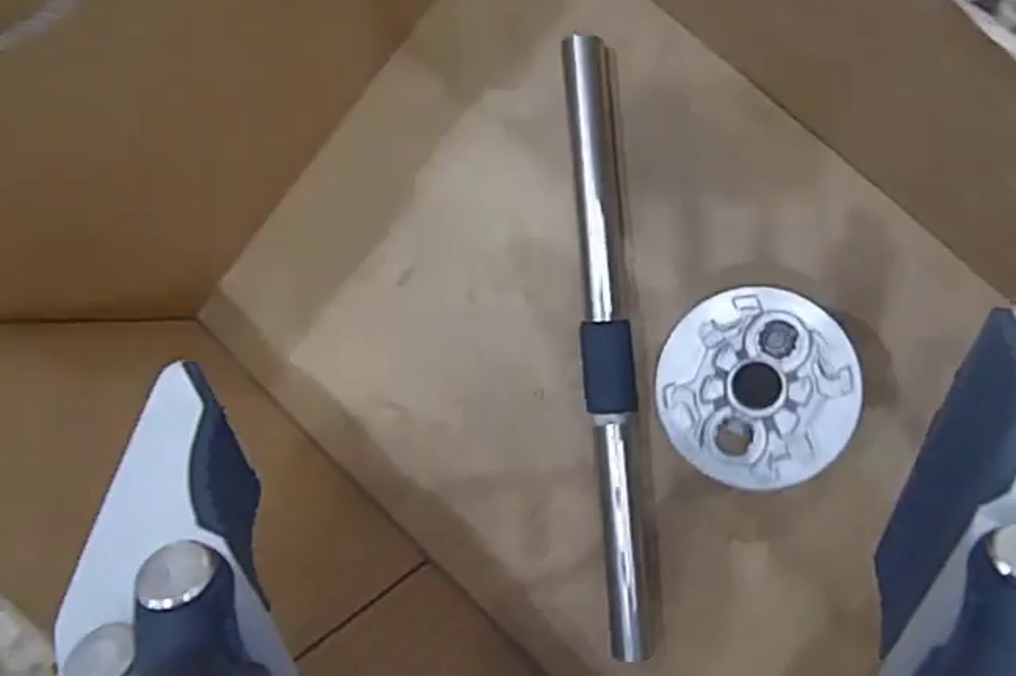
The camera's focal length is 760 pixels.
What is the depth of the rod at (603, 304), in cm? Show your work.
Physical size ~ 22.5 cm
Edge pixels: (580, 35), (635, 660)
Size in the image = sqrt((635 - 580)**2 + (660 - 35)**2) = 627 px
Distance = focal length * physical size / size in the image = 760 * 22.5 / 627 = 27.3 cm
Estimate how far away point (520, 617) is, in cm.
28.9
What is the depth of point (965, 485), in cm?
8.7
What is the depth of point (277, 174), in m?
0.296
